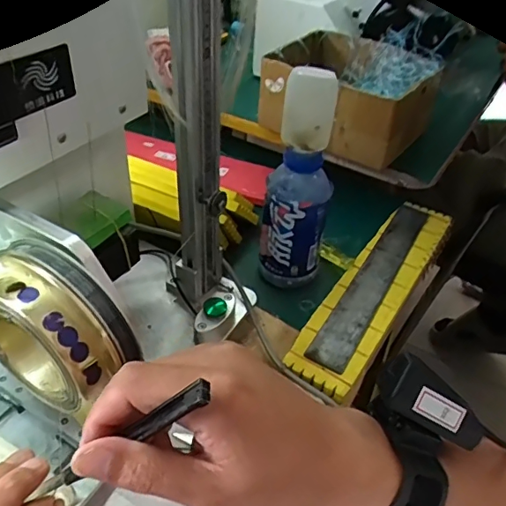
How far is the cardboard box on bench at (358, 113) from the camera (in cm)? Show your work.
Edges: (261, 60), (428, 122)
Real size ≈ 24.2 cm
Apparent size = sqrt((428 - 261)^2 + (122 - 60)^2) = 178 px
Focal length ≈ 510 px
Distance from the camera = focal length * real size / apparent size = 510 * 24.2 / 178 = 69.3 cm
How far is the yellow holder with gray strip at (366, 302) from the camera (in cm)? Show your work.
Edges: (431, 210), (313, 385)
Real size ≈ 24.6 cm
Apparent size = sqrt((431 - 313)^2 + (385 - 210)^2) = 211 px
Distance from the camera = focal length * real size / apparent size = 510 * 24.6 / 211 = 59.5 cm
